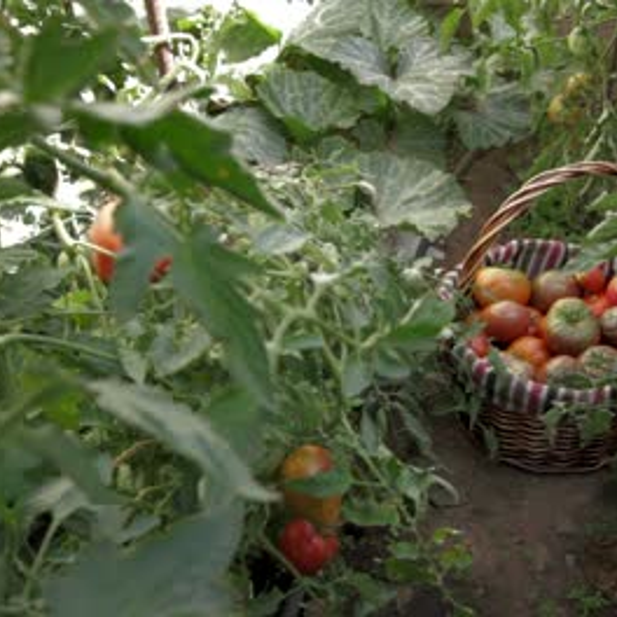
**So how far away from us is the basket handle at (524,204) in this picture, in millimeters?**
2102 millimeters.

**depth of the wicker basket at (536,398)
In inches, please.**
80.3 inches.

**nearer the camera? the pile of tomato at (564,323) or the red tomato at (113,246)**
The red tomato.

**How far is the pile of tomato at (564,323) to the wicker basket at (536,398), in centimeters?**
16.2 centimeters.

